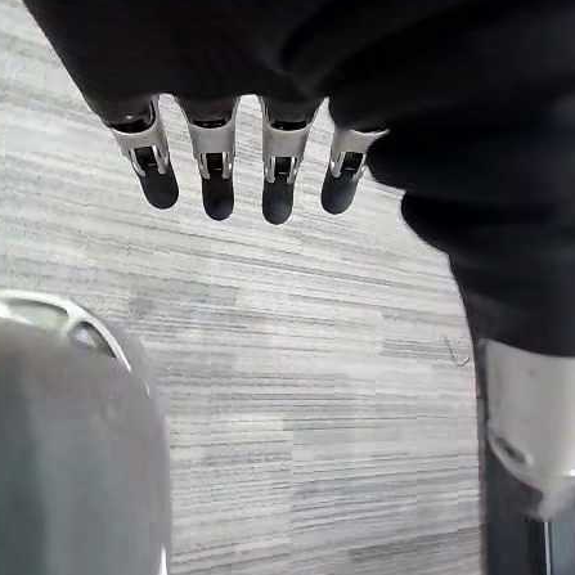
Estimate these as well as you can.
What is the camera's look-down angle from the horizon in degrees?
59
